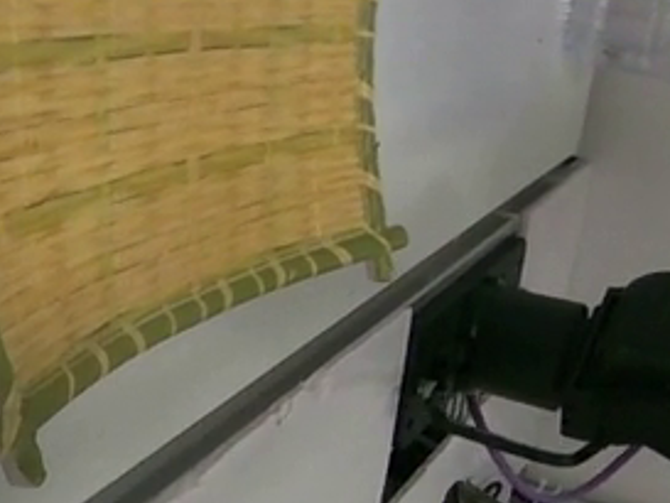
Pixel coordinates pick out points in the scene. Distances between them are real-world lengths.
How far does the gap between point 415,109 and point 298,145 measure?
13.1cm

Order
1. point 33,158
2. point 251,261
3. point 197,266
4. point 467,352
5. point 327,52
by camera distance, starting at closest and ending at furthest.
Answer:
point 33,158 < point 197,266 < point 251,261 < point 327,52 < point 467,352

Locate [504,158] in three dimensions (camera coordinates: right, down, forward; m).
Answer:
(0.097, -0.052, 0.598)

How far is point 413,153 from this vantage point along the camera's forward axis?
0.454m

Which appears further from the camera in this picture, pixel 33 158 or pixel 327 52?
pixel 327 52

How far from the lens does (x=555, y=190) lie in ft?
2.350

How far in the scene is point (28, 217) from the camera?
0.206 metres

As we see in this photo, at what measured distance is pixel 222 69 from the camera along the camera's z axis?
278mm

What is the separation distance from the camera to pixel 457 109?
0.499m

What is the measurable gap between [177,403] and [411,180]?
0.193m

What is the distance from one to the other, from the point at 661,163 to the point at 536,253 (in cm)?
16.1

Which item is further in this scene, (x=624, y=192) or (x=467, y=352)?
(x=624, y=192)

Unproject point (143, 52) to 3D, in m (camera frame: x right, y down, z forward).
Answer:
(-0.048, -0.049, 0.242)

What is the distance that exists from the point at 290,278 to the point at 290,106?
2.16 inches

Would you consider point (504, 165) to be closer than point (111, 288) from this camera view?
No

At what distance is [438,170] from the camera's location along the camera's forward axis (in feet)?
1.619

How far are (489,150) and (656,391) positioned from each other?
16.3 cm

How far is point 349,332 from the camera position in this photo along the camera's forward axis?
421 millimetres

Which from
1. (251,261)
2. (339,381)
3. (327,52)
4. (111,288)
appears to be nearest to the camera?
(111,288)

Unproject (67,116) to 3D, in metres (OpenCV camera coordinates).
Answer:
(-0.061, -0.031, 0.218)

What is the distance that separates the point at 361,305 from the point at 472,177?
14.2 centimetres

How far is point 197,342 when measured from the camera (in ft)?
1.009

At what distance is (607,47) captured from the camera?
2.157ft
